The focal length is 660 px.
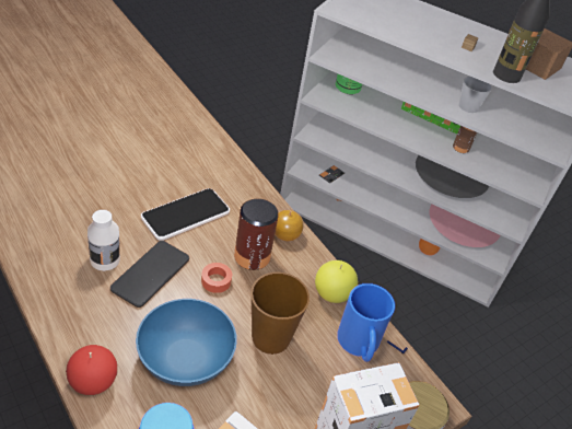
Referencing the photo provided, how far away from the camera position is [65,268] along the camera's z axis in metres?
1.132

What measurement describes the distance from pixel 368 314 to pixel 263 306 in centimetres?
18.3

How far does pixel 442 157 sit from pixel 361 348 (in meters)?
1.009

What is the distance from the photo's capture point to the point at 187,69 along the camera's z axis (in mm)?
2887

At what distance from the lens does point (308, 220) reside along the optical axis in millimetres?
2329

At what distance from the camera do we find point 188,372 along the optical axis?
3.344 feet

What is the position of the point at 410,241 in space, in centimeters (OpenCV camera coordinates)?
(43.9, 9.4, 231.3)

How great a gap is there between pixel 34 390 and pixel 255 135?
1.294m

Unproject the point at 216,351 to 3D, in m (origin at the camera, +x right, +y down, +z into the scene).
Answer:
(-0.110, 0.217, 1.047)

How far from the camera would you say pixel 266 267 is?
47.12 inches

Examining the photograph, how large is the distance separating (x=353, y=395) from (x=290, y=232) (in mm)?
418

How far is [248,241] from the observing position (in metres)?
1.134

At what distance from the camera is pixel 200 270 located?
46.07 inches

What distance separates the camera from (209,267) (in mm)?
1153

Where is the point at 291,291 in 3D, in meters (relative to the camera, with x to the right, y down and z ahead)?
(0.009, 0.123, 1.057)

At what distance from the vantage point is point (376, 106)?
2.075 m
